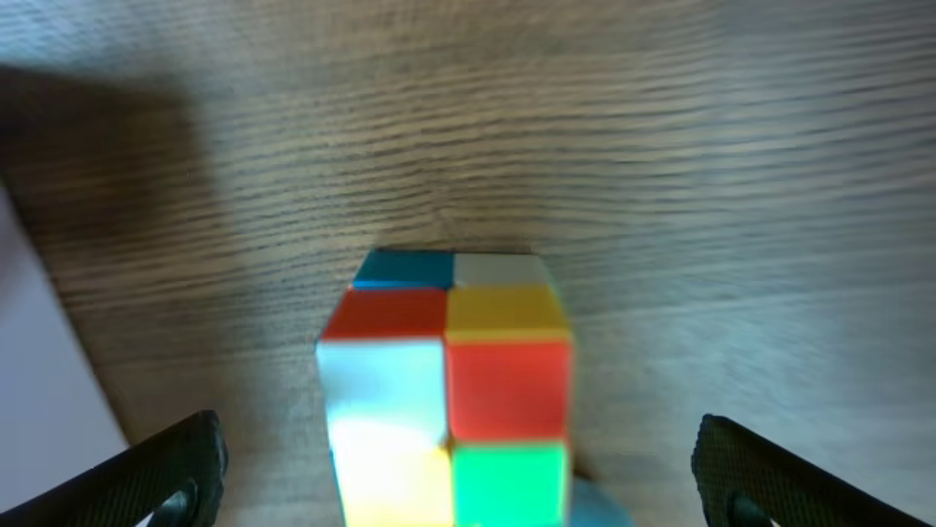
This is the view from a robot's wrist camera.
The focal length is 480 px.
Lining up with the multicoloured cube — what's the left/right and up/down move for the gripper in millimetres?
4 mm to the left, 19 mm up

